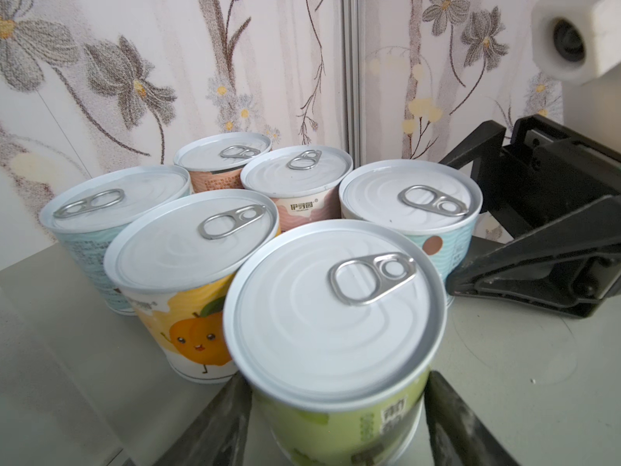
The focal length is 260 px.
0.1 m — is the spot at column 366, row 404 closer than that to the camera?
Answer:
yes
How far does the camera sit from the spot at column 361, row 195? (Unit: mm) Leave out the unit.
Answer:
140
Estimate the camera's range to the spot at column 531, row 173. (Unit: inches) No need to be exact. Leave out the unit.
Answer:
6
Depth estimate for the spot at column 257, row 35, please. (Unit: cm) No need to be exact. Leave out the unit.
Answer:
48
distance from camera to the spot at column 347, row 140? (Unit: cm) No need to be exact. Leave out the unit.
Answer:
79
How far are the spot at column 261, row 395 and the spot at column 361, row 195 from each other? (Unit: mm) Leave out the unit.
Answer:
99
